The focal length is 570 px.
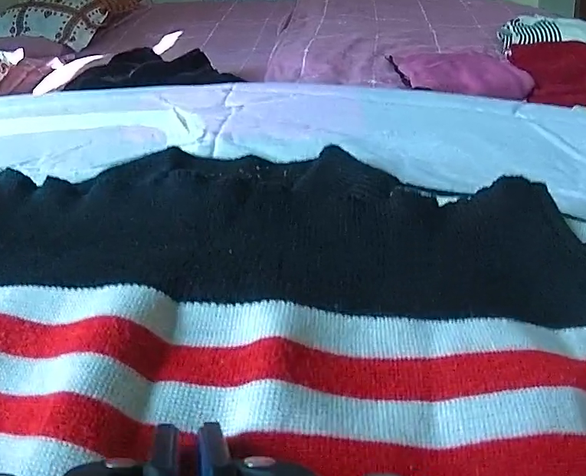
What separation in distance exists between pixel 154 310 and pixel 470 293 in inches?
4.60

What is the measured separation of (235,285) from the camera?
21.1cm

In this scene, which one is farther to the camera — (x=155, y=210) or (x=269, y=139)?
(x=269, y=139)

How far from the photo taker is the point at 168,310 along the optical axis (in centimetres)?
19.6

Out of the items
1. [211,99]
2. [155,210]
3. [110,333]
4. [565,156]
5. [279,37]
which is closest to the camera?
[110,333]

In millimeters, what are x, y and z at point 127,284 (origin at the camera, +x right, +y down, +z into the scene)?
(-62, 17, 207)

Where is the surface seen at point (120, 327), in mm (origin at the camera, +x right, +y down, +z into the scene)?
(-57, 29, 182)

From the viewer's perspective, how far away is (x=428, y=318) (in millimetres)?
196

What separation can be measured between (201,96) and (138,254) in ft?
0.690

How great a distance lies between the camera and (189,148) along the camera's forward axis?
34.1 centimetres

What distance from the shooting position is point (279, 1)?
1.821 m

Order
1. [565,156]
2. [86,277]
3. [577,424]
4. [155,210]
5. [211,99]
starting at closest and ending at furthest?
[577,424] → [86,277] → [155,210] → [565,156] → [211,99]

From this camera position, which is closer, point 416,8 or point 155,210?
point 155,210

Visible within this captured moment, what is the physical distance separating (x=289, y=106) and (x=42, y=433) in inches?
11.31

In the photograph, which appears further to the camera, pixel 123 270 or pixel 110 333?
pixel 123 270

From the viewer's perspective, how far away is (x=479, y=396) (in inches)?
6.55

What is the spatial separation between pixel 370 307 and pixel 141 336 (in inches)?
3.18

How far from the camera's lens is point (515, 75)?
1052 millimetres

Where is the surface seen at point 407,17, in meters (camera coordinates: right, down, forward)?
(0.335, -0.617, 1.501)

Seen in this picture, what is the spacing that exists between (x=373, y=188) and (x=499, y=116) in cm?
15.4

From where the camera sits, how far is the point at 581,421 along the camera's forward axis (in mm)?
157

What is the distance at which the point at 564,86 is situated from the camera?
102.4 centimetres

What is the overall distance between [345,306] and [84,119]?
276mm
